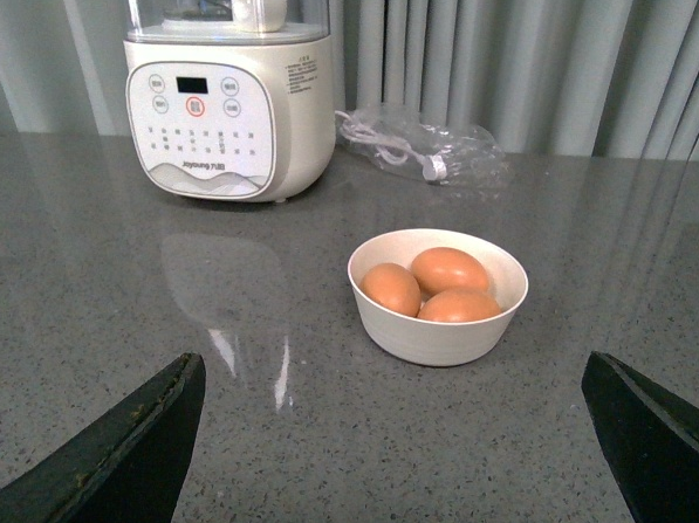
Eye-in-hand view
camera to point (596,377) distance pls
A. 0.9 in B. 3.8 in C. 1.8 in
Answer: B
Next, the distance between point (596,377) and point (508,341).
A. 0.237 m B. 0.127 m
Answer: A
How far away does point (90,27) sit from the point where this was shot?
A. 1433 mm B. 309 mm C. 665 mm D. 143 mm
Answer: C
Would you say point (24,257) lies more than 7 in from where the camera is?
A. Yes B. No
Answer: A
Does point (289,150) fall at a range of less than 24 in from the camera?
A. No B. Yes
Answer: B
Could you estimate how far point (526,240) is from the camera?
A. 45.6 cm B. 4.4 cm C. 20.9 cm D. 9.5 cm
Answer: A
